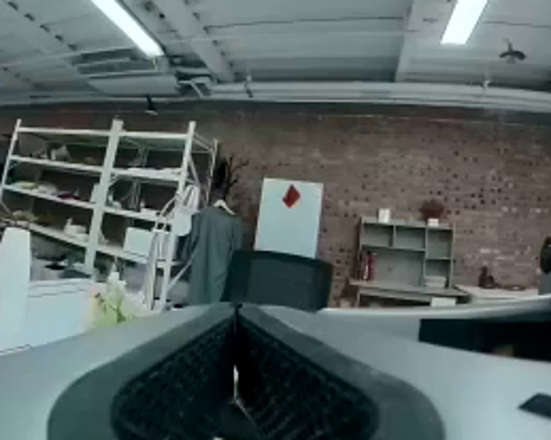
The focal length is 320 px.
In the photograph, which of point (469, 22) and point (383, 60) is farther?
point (383, 60)

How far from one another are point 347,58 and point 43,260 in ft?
13.248

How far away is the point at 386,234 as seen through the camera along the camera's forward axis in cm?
305.6

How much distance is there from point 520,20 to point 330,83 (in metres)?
1.731

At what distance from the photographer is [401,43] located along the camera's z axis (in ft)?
8.339

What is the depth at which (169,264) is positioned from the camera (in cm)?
277.1

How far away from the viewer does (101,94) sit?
12.510 ft

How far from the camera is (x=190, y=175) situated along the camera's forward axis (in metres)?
3.127

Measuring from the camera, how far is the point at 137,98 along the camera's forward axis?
371.0cm

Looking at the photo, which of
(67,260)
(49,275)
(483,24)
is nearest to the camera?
(483,24)

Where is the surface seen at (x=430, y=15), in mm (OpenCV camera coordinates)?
(1291, -1538, 2124)

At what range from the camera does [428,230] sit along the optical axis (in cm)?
295.5

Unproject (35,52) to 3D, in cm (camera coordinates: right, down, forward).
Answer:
(-306.6, -203.3, 302.3)

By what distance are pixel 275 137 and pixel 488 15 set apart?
2276 mm

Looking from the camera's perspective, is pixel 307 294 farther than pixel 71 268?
No

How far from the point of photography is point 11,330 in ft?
1.561

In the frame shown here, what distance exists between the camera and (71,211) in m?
3.559

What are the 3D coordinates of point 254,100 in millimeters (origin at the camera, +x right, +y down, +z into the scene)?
(-219, -1312, 3383)

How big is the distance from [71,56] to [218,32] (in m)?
1.932

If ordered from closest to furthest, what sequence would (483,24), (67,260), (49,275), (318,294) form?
1. (318,294)
2. (483,24)
3. (49,275)
4. (67,260)

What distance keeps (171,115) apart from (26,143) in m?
2.398

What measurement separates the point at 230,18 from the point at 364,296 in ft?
9.241
